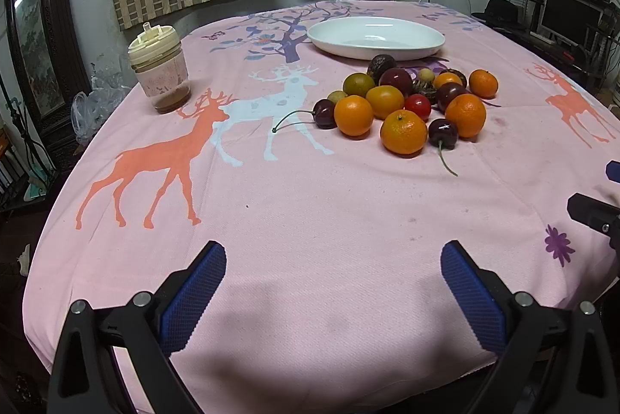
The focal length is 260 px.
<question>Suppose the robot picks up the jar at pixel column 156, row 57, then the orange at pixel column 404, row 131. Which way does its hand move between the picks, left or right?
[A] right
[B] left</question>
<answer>[A]</answer>
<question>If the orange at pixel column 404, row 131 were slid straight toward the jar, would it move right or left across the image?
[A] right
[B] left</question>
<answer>[B]</answer>
